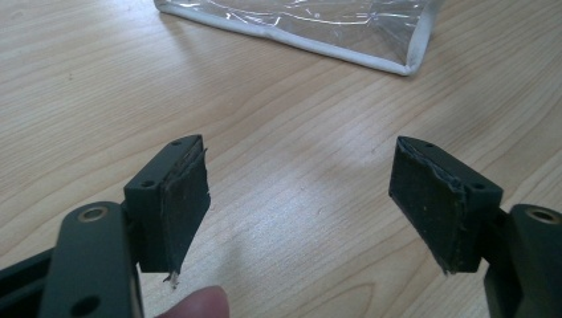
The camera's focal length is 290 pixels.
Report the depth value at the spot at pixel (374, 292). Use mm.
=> about 132 mm
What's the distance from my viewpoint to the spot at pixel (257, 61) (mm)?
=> about 205 mm
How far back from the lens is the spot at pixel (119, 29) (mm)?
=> about 217 mm
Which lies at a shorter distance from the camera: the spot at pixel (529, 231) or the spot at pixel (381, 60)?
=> the spot at pixel (529, 231)
